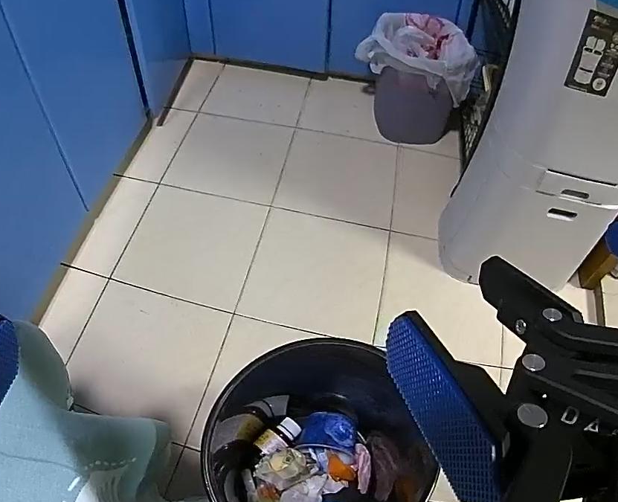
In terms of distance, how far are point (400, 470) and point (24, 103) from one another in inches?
33.14

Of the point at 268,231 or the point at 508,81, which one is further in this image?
the point at 268,231

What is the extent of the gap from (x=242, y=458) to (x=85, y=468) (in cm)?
36.5

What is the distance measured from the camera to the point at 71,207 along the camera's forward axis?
3.078 feet

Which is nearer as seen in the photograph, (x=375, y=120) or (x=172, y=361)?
(x=172, y=361)

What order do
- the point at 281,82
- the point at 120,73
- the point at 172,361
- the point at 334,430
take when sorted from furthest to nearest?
the point at 281,82
the point at 120,73
the point at 172,361
the point at 334,430

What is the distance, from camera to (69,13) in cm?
73.1

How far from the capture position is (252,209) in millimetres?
1122

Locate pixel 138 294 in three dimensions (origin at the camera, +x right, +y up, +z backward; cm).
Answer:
(-37.0, -10.2, -96.1)

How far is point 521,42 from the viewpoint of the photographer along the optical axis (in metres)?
0.66

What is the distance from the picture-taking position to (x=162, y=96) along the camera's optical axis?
125.0 cm

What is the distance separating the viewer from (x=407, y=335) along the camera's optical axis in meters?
0.10

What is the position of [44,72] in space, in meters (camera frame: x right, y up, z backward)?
(-0.490, 0.335, -0.713)

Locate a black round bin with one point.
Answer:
[241, 404]

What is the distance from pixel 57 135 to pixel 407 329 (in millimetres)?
918

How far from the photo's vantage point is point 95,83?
0.90 m

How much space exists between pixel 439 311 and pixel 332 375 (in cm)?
53.2

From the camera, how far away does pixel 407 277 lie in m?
1.05
